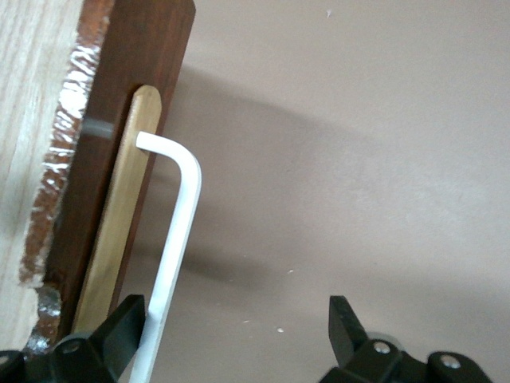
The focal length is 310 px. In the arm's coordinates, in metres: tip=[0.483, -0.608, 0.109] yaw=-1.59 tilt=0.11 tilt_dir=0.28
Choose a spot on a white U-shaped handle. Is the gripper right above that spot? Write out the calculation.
White U-shaped handle: at (151, 143)
Where the gripper would land: (251, 265)
Offset right in the picture ≈ -0.034 m
Offset up in the picture ≈ 0.085 m
Picture right, in the arm's axes = (cos(yaw), sin(yaw)) = (cos(-1.59), sin(-1.59)) = (-0.019, -1.000)
Picture up, in the arm's axes = (-sin(yaw), cos(yaw)) = (1.000, -0.019)
Move = offset right × picture right + offset up × picture up = -0.034 × (-0.019, -1.000) + 0.085 × (1.000, -0.019) = (0.086, 0.032) m
Target = tip + move = (0.483, -0.608) + (0.086, 0.032) = (0.569, -0.576) m
Length of the move = √(0.086² + 0.032²) = 0.092 m
Lined up (within 0.02 m)? 0.092 ≥ 0.02, so no
